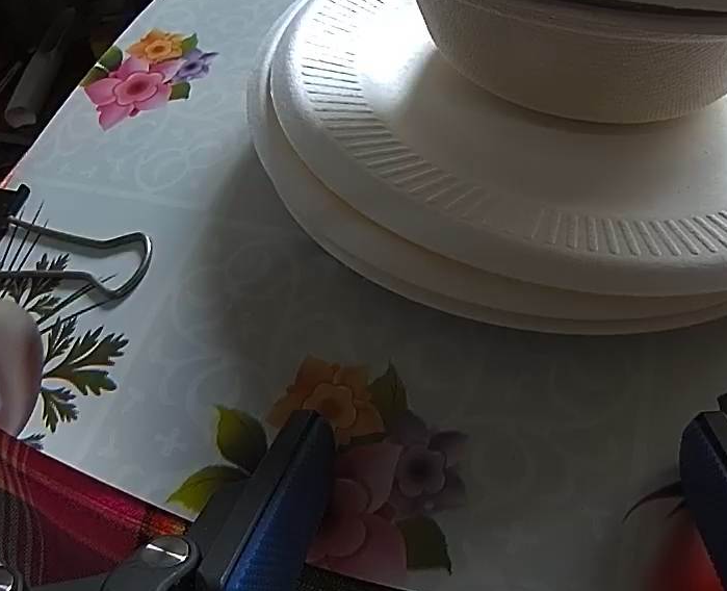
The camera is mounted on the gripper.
Q: Distance of the spot at pixel [593, 154] from the lens?
A: 14.6 centimetres B: 26.4 centimetres
A: A: 14.6 centimetres
Q: whats closer to the camera the spot at pixel [300, 78] or the spot at pixel [645, 67]
A: the spot at pixel [300, 78] B: the spot at pixel [645, 67]
A: B: the spot at pixel [645, 67]
Q: From this vantage point, how far off is the spot at pixel [87, 520]?
A: 8.6 centimetres B: 12.8 centimetres
A: B: 12.8 centimetres
Q: how far apart the spot at pixel [217, 201] and the spot at pixel [10, 97]
A: 133.8 centimetres B: 45.0 centimetres C: 77.6 centimetres D: 26.1 centimetres
A: C: 77.6 centimetres
Q: Could you estimate how far the spot at pixel [10, 97] is from the camera?
A: 75.9 centimetres B: 44.8 centimetres
A: A: 75.9 centimetres
